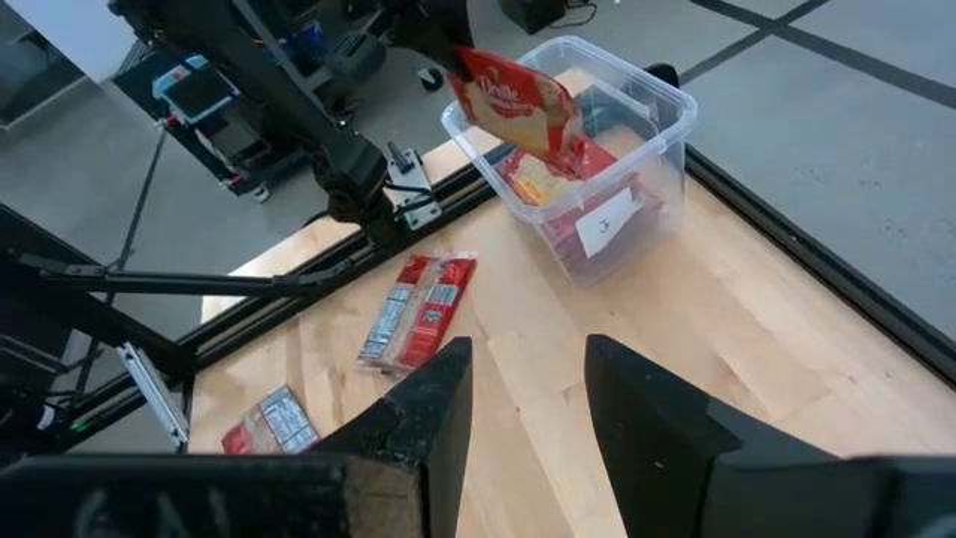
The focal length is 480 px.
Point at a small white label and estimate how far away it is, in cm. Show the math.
Location: (602, 223)
Edge pixels: (581, 241), (635, 200)
Span in the image = √((635 − 581)² + (241 − 200)²) = 68 px
Real span ≈ 6.3 cm
Distance = focal length × real span / span in the image = 480 × 6.3 / 68 = 44.5 cm
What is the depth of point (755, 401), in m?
0.40
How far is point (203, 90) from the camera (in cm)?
223.1
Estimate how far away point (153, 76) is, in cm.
216.1
